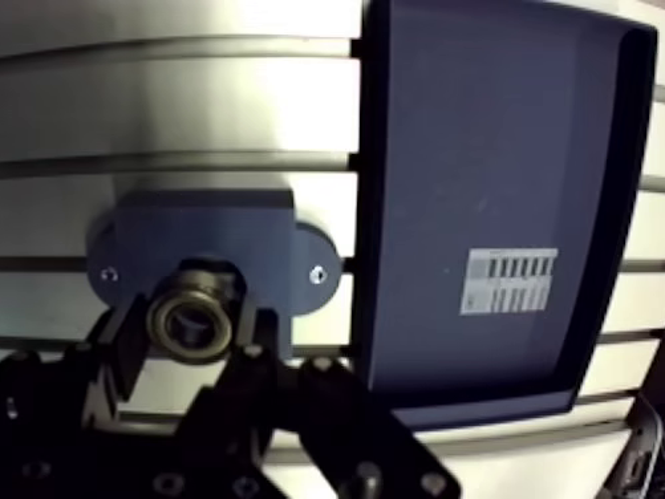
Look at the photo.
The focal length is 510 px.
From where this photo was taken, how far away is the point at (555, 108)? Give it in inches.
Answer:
8.4 in.
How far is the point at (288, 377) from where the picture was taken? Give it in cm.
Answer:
Somewhere near 13.0 cm.
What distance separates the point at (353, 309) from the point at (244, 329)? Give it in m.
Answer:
Around 0.114 m, point to point.
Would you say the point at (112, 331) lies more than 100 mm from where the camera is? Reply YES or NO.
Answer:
YES
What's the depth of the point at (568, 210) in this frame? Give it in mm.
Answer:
About 235 mm.
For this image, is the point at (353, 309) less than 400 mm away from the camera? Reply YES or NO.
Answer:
YES
